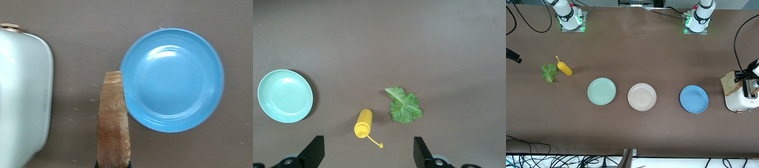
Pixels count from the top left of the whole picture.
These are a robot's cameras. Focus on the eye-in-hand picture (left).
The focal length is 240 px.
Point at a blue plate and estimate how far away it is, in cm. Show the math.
Pixel: (170, 80)
Edges: (164, 29), (182, 130)
Size in pixels = √((182 − 164)² + (130 − 29)²) = 103 px
True size ≈ 19.9 cm
Depth = focal length × true size / size in pixels = 240 × 19.9 / 103 = 46.4 cm
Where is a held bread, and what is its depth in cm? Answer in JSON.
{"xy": [114, 133], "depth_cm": 12.6}
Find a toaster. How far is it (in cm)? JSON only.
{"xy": [17, 109], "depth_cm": 31.3}
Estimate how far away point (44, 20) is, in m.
0.46
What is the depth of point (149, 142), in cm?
48.6
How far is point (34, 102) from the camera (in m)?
0.37
